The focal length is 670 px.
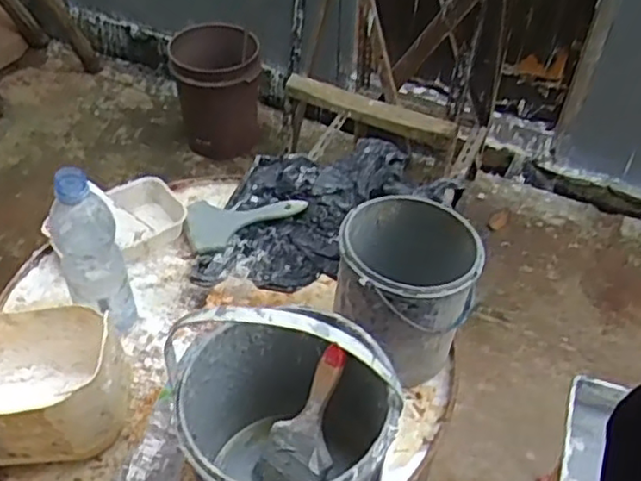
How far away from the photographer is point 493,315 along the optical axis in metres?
2.114

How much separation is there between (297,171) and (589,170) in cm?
197.0

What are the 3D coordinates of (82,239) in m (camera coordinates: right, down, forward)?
(-0.251, -0.001, 0.706)

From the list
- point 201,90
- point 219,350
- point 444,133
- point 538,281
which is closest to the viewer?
point 219,350

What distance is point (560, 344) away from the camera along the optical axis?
2.029m

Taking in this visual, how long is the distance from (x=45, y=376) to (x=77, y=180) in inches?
9.94

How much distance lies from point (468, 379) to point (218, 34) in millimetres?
1503

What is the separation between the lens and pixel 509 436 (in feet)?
5.943

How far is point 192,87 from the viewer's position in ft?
8.074

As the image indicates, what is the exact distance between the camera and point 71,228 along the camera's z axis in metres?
0.702

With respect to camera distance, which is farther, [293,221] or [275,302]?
[293,221]

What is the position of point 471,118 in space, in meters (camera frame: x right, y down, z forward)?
(0.541, -0.436, 2.395)

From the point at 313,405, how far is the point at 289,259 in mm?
332

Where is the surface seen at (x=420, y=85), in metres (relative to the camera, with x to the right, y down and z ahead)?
(0.409, -0.635, 2.747)

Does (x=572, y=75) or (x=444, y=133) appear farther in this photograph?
(x=572, y=75)

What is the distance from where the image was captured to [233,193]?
101.9 cm

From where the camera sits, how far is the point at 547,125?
2.667m

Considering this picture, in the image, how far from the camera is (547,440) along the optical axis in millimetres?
1814

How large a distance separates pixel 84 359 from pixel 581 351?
163.2 cm

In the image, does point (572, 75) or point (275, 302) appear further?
point (572, 75)

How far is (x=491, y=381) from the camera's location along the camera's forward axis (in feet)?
6.221

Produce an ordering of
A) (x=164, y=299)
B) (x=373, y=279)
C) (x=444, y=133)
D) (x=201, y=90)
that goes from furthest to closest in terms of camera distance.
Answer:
(x=201, y=90) → (x=444, y=133) → (x=164, y=299) → (x=373, y=279)

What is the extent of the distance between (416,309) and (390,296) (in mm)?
35
